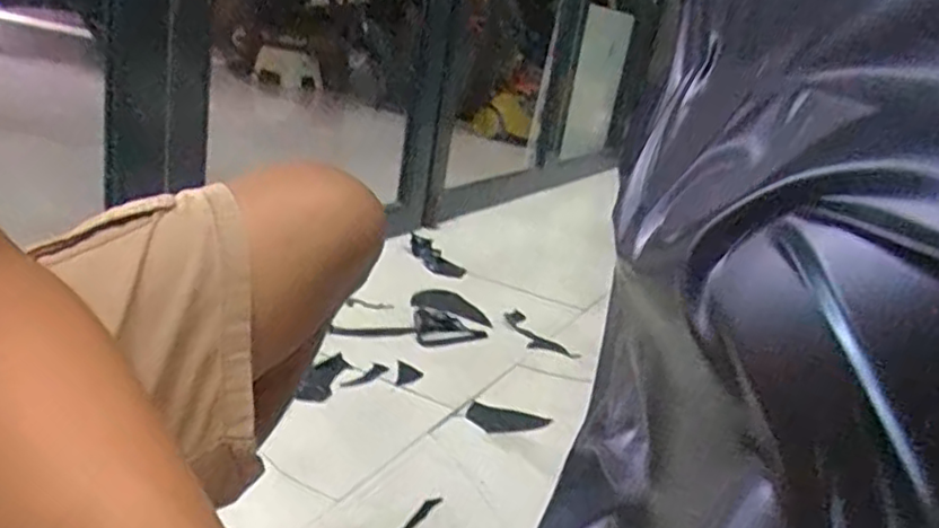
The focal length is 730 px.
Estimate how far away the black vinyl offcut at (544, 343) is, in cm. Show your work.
Edge pixels: (509, 311), (574, 358)
Physical size ≈ 16.9 cm
Apparent size = √((574 − 509)² + (358 − 311)²) = 80 px
Depth = focal length × physical size ÷ apparent size = 730 × 16.9 ÷ 80 = 154.2 cm
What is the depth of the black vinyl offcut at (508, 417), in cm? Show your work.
Edge pixels: (467, 408), (546, 426)
Physical size ≈ 13.4 cm
Apparent size = √((546 − 467)² + (426 − 408)²) = 81 px
Depth = focal length × physical size ÷ apparent size = 730 × 13.4 ÷ 81 = 120.8 cm
